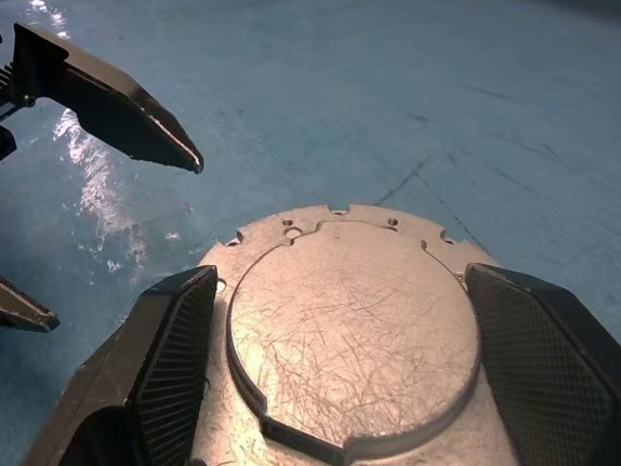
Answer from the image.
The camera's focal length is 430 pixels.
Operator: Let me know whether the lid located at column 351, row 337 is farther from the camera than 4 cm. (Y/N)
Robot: Y
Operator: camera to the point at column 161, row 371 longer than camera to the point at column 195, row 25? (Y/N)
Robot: N
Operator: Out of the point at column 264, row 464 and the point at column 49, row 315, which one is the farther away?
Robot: The point at column 49, row 315
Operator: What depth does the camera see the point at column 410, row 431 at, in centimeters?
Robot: 7.8 cm
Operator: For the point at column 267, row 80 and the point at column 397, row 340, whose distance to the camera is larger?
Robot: The point at column 267, row 80
